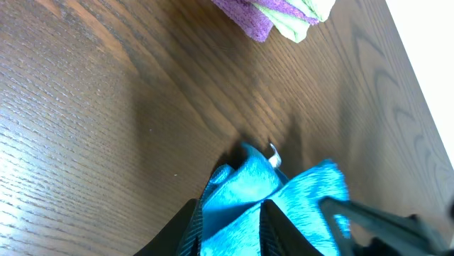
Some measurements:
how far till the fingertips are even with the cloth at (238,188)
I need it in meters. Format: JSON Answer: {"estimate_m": 0.094}
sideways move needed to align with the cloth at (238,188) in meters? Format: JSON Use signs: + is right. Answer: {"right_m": 0.010}
